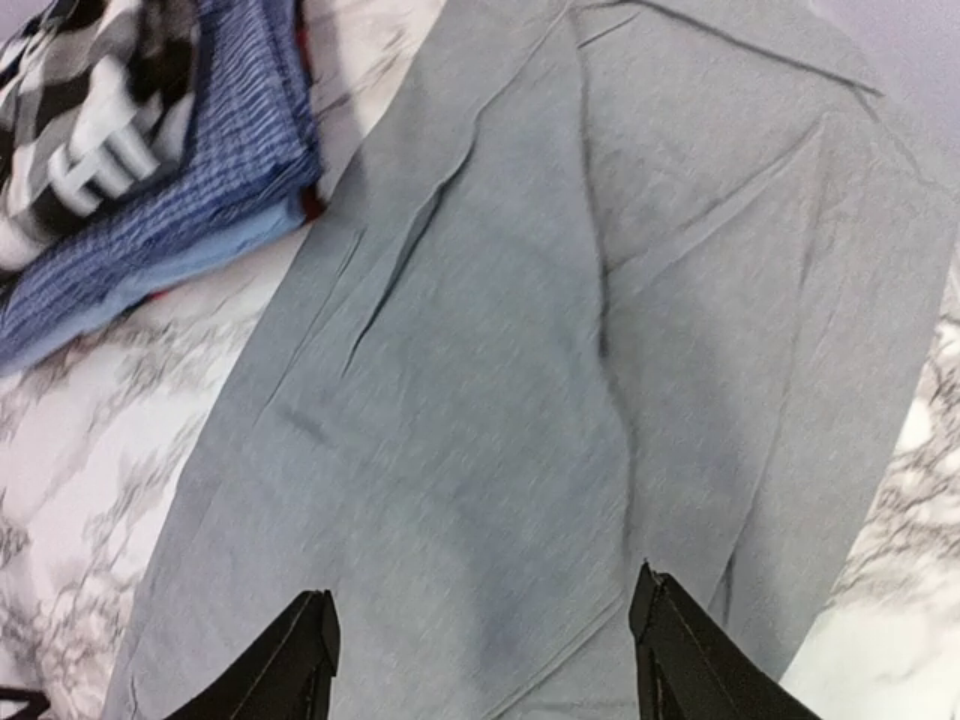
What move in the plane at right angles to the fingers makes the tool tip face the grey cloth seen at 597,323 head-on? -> 50 millimetres to the right and 13 millimetres up.
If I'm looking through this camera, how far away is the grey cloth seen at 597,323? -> 196 millimetres.
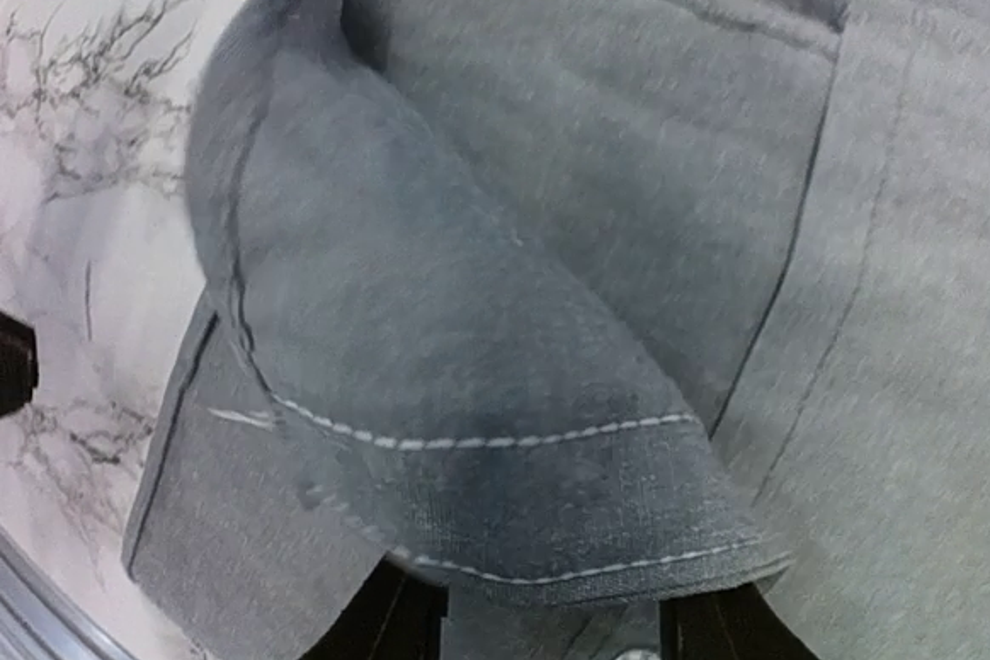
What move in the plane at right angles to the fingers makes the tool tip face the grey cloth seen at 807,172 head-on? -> 58 millimetres to the right and 52 millimetres up.
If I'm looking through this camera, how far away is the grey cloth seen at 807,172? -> 115 millimetres.
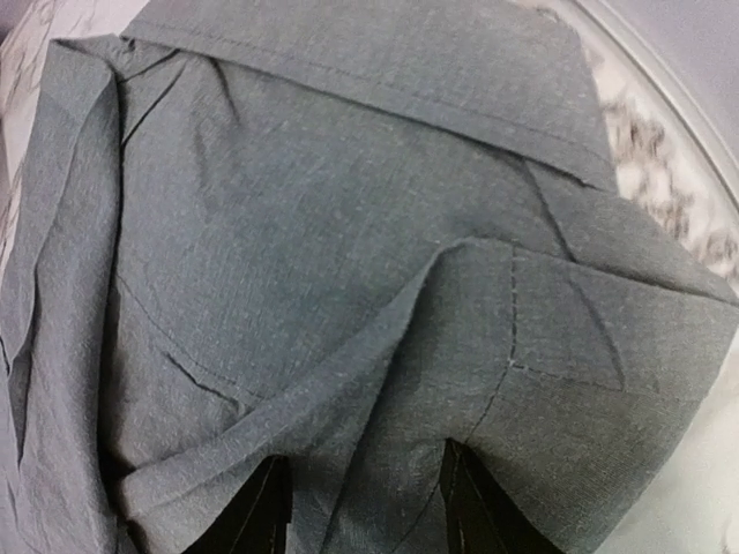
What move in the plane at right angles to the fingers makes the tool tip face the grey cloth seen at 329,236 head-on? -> 9 millimetres to the left and 50 millimetres up.
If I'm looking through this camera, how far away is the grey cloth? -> 106 millimetres.
